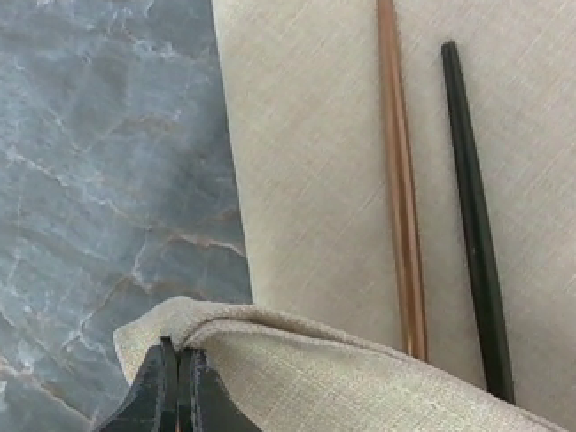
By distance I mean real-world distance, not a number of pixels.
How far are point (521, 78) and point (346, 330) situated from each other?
91 millimetres

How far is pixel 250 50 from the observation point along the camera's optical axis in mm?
234

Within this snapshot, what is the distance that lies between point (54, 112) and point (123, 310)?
0.267ft

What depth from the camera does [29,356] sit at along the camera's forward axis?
0.875 ft

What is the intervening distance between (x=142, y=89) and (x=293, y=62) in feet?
0.188

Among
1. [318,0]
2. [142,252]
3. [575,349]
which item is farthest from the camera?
[142,252]

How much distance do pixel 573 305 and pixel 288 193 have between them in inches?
3.57

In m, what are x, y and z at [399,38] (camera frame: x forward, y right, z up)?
(0.223, 0.033, 0.054)

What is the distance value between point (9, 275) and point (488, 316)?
0.592 ft

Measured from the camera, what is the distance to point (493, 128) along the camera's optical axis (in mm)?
215

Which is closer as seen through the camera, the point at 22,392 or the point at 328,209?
the point at 328,209

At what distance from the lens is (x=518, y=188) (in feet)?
0.698

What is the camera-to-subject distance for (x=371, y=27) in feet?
0.741

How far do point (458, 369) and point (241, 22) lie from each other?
0.130 metres

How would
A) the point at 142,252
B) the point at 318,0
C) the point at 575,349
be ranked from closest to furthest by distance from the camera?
1. the point at 575,349
2. the point at 318,0
3. the point at 142,252

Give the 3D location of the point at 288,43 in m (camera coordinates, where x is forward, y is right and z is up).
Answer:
(0.231, -0.001, 0.056)

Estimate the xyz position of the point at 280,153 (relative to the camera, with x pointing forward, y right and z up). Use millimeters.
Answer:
(232, -3, 20)

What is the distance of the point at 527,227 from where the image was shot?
8.35 inches

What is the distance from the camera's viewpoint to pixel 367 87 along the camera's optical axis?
226mm

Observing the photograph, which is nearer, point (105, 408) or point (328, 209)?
point (328, 209)

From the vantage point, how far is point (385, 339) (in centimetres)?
22.3

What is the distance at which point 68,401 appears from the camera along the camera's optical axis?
0.858ft

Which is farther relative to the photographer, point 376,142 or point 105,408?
point 105,408
